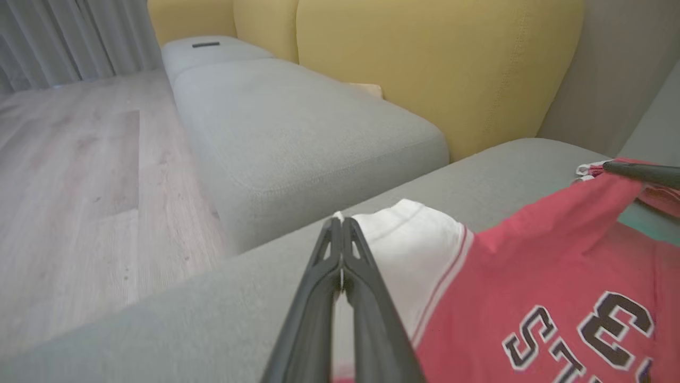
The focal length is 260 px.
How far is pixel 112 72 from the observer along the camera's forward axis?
8.391ft

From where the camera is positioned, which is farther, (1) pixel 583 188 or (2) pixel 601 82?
(2) pixel 601 82

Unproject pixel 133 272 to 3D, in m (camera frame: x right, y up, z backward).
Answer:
(-0.578, -0.196, -0.708)

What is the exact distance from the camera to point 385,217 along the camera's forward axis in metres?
0.190

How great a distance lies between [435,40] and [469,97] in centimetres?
17.8

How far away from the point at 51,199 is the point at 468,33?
1.531 meters

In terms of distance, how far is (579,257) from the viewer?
0.865 feet

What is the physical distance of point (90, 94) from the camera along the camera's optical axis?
204.9 cm

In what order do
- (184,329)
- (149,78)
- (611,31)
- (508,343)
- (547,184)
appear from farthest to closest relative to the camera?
1. (149,78)
2. (611,31)
3. (547,184)
4. (184,329)
5. (508,343)

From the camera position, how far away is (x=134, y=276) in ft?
2.295

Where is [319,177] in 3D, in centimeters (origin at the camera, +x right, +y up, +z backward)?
(-4.0, 4.8, -49.5)

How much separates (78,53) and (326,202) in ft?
11.159

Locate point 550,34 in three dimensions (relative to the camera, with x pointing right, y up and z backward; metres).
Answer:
(0.453, 0.363, -0.532)

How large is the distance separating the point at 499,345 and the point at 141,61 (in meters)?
3.676

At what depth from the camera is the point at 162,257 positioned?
75.3 centimetres

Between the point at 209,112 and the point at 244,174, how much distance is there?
1.145ft

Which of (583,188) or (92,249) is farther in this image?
(92,249)

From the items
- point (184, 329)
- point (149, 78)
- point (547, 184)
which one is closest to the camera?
point (184, 329)

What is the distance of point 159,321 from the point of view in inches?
9.33

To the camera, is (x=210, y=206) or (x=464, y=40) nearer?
(x=464, y=40)

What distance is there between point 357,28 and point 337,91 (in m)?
0.285

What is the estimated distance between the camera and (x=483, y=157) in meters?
0.504

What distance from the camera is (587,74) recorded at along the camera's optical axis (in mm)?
650
